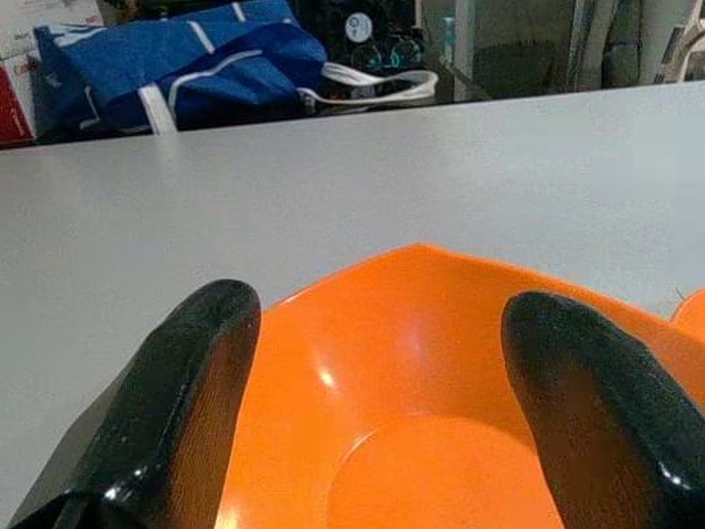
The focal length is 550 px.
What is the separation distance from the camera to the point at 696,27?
2.727ft

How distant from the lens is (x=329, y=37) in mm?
909

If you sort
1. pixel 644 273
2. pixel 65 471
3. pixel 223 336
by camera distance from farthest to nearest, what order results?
pixel 644 273 > pixel 223 336 > pixel 65 471

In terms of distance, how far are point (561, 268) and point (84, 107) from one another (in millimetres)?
634

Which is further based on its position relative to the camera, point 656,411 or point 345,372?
point 345,372

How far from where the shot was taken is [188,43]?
2.141 ft

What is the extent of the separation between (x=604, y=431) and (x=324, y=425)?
160mm

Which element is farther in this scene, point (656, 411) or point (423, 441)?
point (423, 441)

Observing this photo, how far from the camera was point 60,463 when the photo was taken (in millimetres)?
60

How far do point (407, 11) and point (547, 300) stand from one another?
1030 mm

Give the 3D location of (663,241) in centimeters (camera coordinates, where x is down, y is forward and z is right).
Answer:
(-1.4, 34.7, 19.7)

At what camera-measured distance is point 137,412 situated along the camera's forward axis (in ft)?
0.206

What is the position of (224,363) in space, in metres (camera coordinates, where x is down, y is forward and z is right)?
(0.015, 0.083, -0.020)

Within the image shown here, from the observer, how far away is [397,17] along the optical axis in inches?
37.67

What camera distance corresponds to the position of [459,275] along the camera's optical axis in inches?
9.53

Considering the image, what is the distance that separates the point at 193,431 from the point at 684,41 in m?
1.014

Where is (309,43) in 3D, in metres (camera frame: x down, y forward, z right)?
(-0.293, 0.716, -0.057)

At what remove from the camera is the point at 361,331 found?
239 mm

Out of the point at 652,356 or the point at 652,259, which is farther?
the point at 652,259

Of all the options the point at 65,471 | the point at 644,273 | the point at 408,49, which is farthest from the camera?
the point at 408,49

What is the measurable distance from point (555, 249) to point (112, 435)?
331 millimetres

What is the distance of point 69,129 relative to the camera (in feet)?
2.394

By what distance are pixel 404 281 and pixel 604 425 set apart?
0.178 metres
